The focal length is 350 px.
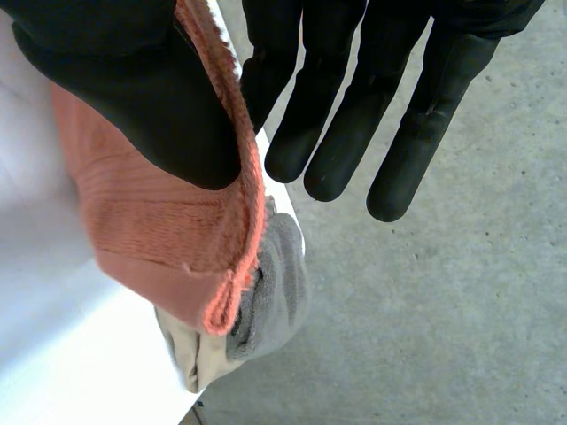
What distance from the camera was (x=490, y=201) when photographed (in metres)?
0.667

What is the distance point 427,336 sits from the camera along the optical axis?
2.666ft

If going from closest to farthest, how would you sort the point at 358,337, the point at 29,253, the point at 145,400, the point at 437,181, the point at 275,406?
the point at 29,253 → the point at 145,400 → the point at 437,181 → the point at 358,337 → the point at 275,406

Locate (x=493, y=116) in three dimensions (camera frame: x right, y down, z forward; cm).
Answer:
(38.0, -16.7, 61.9)

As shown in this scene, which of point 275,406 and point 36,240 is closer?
point 36,240

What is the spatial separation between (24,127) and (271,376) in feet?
3.170

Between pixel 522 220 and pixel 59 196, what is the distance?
2.462ft

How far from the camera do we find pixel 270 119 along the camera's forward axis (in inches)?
31.04

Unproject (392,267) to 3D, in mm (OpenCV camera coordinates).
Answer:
(255, 132, 791)

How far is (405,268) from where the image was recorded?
30.69 inches

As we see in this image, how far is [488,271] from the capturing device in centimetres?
71.0

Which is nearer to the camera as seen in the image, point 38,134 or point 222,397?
point 38,134

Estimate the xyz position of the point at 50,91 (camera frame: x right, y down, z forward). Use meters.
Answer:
(-0.248, -0.127, 0.373)

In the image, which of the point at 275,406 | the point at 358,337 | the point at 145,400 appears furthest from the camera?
the point at 275,406

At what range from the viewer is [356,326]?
34.75 inches

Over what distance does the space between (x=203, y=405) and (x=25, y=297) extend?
1157mm

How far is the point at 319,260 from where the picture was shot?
86.2 cm

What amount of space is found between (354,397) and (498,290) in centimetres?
49.5

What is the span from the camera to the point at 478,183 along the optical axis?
2.179 ft

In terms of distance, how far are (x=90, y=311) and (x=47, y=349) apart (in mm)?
51

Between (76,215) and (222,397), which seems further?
(222,397)

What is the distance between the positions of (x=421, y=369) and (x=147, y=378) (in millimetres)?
698

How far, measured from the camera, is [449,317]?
77.6 cm
